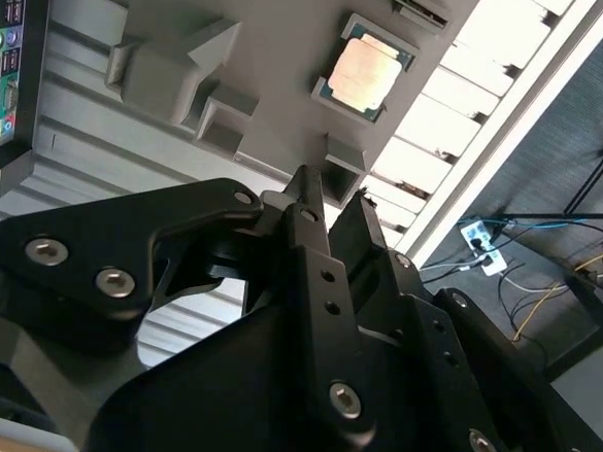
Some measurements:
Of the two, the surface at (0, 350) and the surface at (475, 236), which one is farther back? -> The surface at (475, 236) is further away.
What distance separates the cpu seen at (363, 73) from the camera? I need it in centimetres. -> 28.9 centimetres from the camera.
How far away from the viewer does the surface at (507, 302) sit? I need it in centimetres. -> Its depth is about 150.9 centimetres.
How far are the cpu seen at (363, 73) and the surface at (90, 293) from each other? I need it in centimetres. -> Best guess: 26.6 centimetres.
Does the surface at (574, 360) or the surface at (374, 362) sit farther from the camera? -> The surface at (574, 360) lies farther out.
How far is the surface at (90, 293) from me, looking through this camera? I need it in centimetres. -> It's roughly 6.4 centimetres from the lens.
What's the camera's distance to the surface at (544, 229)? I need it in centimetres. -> The camera is 130.3 centimetres from the surface at (544, 229).
